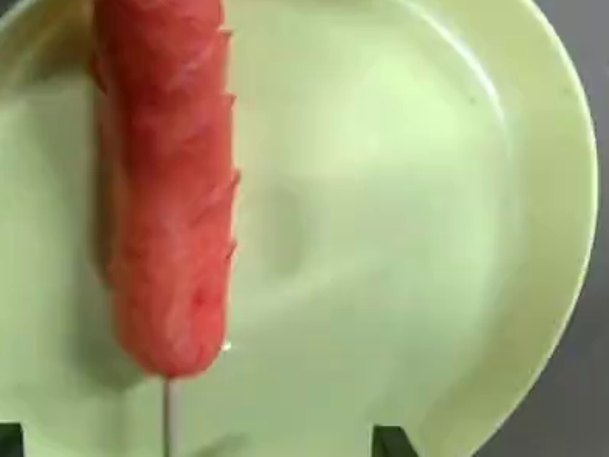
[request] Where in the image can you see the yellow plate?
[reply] (x=386, y=250)
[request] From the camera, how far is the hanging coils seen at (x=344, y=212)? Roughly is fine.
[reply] not in this picture
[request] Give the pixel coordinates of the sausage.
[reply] (x=165, y=157)
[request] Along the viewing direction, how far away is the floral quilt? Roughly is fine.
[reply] not in the image
